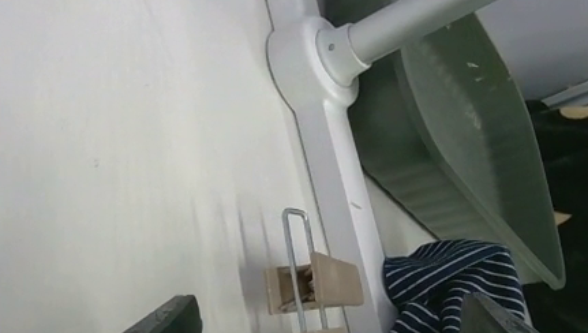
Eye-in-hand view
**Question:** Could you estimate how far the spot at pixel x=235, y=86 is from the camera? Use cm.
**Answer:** Approx. 30.9cm

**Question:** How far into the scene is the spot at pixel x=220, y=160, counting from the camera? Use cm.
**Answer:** Approx. 27.7cm

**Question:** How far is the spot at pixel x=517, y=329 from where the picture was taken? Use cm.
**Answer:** Approx. 11.0cm

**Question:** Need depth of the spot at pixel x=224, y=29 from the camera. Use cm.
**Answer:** Approx. 31.8cm

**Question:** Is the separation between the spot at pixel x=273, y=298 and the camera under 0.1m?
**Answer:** No

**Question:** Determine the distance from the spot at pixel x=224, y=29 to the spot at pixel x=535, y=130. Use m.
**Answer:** Approx. 0.495m

